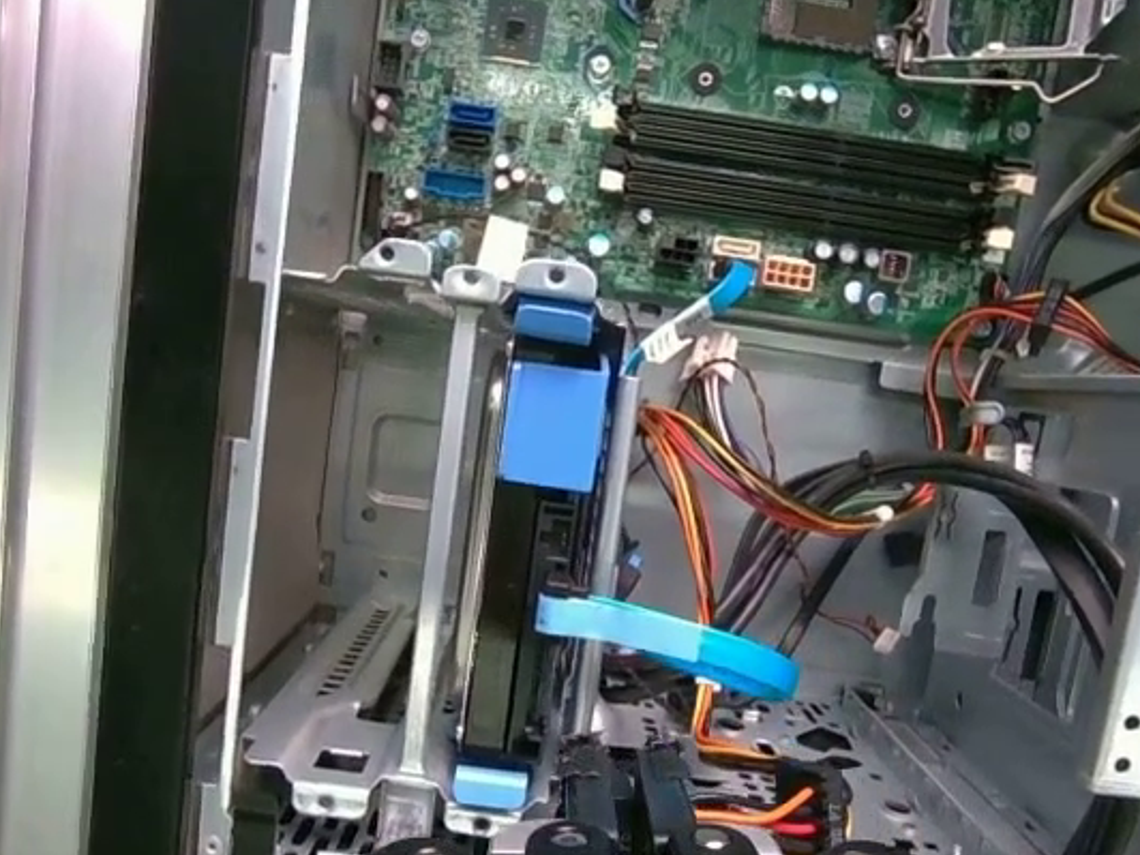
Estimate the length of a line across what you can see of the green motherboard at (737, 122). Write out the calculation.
Physical size ~ 24.9 cm
Endpoints: (373, 78), (1026, 157)
Size in pixels = sqrt((1026 - 373)**2 + (157 - 78)**2) = 658 px
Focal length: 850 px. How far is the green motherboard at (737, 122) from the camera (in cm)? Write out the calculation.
Depth = focal length * physical size / size in pixels = 850 * 24.9 / 658 = 32.2 cm
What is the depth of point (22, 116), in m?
0.334
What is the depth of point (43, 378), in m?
0.346
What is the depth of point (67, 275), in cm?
34.2
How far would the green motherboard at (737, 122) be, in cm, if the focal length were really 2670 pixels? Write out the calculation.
Depth = focal length * physical size / size in pixels = 2670 * 24.9 / 658 = 101.0 cm
